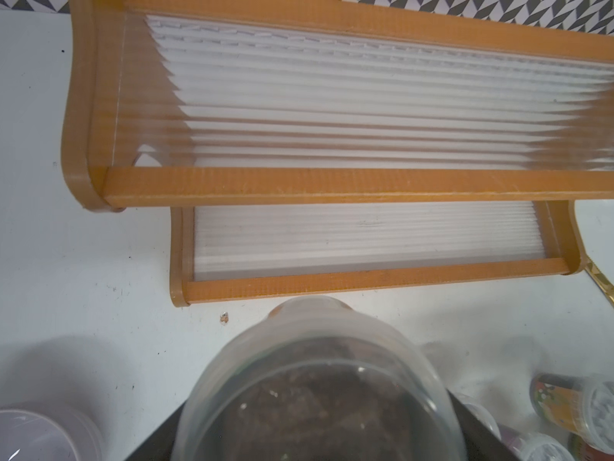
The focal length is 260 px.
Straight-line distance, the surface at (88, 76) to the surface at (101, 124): 2 cm.
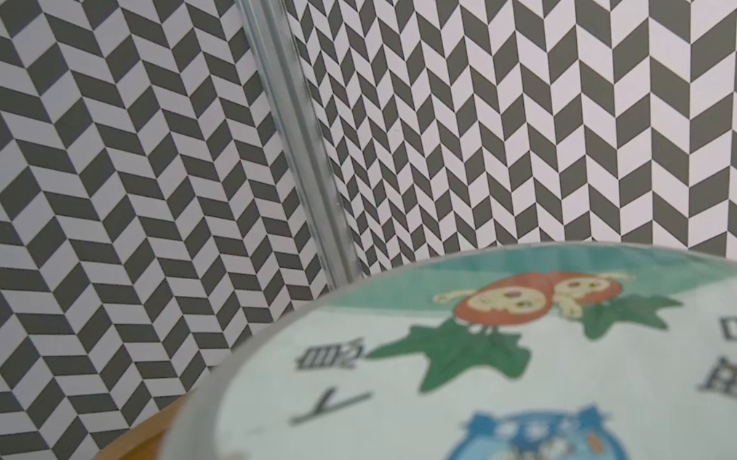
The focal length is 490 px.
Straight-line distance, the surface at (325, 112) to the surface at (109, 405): 33 cm.
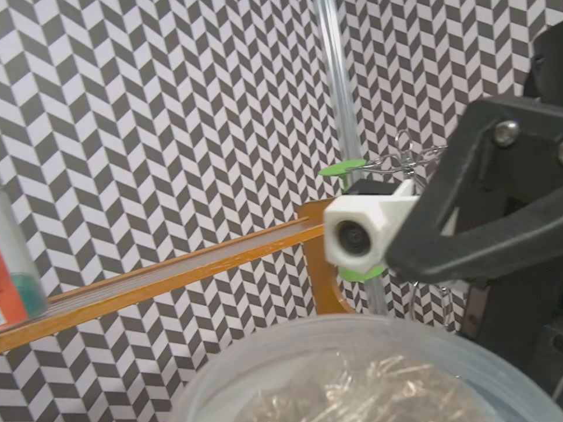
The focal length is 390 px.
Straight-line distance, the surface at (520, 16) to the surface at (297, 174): 43 cm.
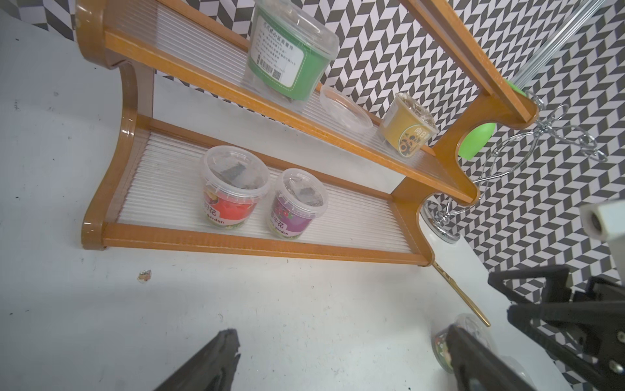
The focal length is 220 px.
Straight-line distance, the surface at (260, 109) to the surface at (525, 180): 80 cm.
